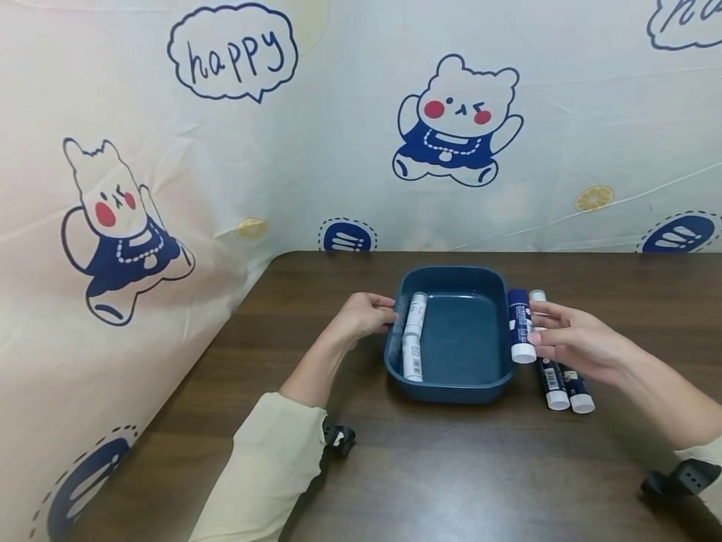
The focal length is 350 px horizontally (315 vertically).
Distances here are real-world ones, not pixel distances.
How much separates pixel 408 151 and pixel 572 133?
250 mm

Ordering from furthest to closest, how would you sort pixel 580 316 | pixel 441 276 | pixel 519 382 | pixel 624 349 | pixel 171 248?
1. pixel 441 276
2. pixel 171 248
3. pixel 519 382
4. pixel 580 316
5. pixel 624 349

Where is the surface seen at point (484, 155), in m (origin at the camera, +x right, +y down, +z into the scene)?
(0.197, -0.206, 0.542)

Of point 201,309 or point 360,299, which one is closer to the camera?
point 360,299

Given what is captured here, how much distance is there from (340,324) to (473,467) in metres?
0.223

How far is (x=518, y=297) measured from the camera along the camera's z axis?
40.2 cm

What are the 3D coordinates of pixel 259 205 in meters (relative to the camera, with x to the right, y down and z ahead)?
(-0.175, -0.128, 0.665)

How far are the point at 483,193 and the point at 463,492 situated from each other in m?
0.484

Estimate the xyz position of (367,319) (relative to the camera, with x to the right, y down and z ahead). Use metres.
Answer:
(0.009, 0.063, 0.420)

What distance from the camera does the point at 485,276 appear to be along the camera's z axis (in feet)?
1.784

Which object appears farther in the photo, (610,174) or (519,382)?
(610,174)

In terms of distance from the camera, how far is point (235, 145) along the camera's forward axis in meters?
0.578

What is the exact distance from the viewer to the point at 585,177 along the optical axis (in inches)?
20.80

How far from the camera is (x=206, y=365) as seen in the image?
567 millimetres

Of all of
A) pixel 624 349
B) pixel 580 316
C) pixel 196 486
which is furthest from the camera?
pixel 196 486

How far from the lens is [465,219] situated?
2.111 ft

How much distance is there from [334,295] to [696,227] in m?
0.678

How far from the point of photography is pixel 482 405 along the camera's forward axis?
424 millimetres

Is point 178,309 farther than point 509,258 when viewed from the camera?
No

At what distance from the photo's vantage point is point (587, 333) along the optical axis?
324mm

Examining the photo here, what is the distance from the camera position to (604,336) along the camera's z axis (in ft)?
1.044

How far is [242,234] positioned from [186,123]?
20.6cm

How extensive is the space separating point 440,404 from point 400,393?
0.056 meters
